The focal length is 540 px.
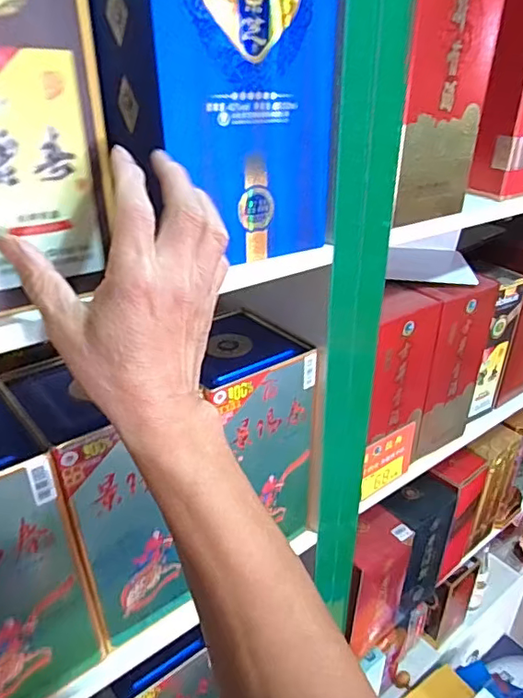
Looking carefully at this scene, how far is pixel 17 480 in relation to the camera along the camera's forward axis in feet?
1.401

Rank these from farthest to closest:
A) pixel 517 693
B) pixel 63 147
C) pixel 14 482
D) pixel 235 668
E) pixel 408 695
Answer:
pixel 517 693, pixel 408 695, pixel 14 482, pixel 63 147, pixel 235 668

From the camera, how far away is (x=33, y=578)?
1.525 feet

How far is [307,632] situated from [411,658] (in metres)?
1.236

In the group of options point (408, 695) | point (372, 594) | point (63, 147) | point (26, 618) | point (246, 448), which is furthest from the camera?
point (408, 695)

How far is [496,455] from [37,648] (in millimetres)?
860

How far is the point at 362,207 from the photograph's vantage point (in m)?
0.530

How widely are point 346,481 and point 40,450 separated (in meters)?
0.399

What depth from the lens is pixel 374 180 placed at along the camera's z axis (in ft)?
1.736

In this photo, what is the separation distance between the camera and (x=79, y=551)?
48.7cm

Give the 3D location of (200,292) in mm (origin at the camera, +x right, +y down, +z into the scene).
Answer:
(-39, -36, 364)

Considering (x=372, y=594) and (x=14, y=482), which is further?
(x=372, y=594)

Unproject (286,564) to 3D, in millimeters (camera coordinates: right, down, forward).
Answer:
(17, 142, 346)

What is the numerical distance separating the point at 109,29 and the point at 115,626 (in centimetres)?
54.1

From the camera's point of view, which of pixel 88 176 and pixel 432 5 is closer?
pixel 88 176

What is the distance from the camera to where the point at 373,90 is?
485 mm

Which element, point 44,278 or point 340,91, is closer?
point 44,278

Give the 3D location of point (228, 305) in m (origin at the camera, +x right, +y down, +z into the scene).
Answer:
(-0.039, -0.052, 0.683)

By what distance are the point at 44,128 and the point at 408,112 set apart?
0.331m

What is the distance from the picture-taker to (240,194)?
449 millimetres

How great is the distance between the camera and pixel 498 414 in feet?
3.132

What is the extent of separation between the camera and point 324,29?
0.432m

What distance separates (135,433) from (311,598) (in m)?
0.156
